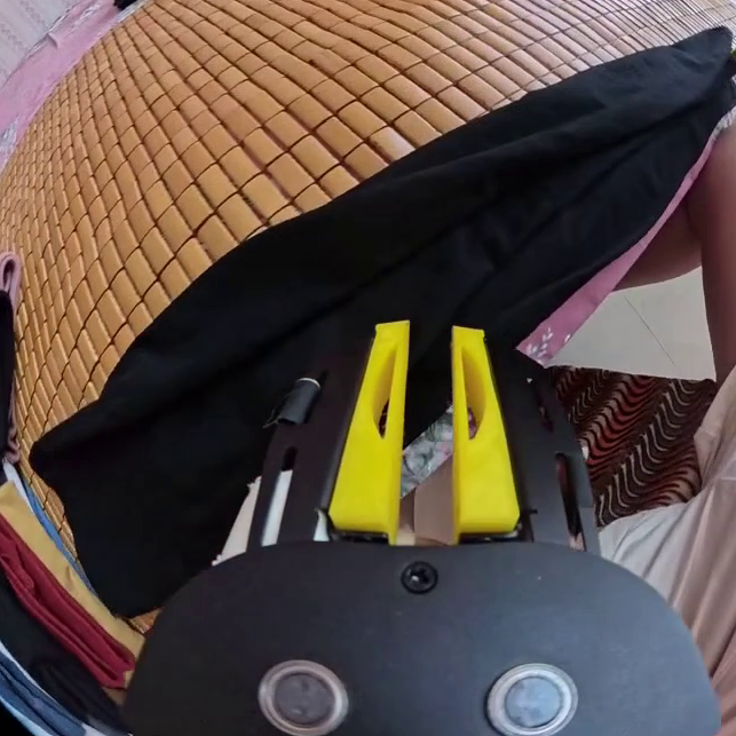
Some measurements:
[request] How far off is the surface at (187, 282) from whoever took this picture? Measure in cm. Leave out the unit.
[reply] 25
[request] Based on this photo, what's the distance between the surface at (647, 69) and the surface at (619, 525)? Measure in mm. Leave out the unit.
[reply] 491
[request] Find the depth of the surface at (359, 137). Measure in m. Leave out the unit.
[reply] 0.23
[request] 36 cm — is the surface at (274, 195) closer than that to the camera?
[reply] Yes
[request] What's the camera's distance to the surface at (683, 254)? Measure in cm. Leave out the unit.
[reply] 31
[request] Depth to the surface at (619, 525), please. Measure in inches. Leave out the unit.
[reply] 8
